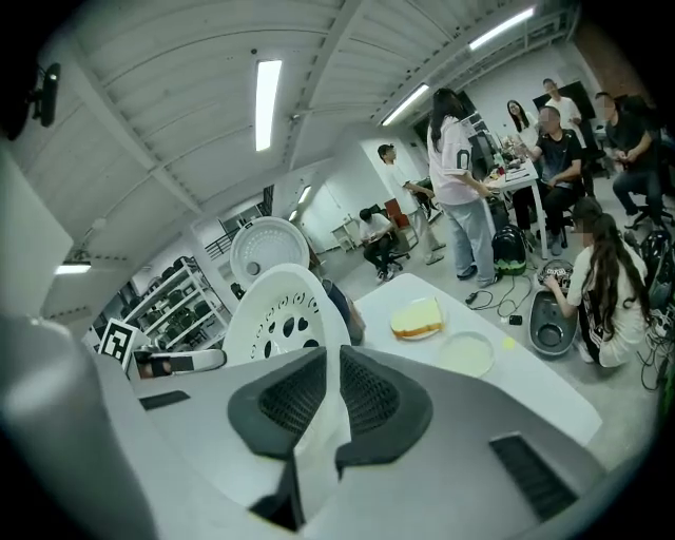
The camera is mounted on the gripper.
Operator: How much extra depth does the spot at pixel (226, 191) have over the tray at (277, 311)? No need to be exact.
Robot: The spot at pixel (226, 191) sits 2.4 m further back.
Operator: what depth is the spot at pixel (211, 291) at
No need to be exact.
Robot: It's roughly 2.5 m from the lens.
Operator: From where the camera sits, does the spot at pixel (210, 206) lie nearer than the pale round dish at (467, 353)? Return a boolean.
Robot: false
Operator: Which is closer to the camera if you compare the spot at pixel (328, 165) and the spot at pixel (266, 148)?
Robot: Should be the spot at pixel (266, 148).
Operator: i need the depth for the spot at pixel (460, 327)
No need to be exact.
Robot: I'd say 0.3 m.
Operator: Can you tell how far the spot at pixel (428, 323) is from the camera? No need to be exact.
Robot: About 0.3 m.
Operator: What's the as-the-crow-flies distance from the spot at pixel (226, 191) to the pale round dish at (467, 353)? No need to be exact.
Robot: Estimated: 3.8 m.
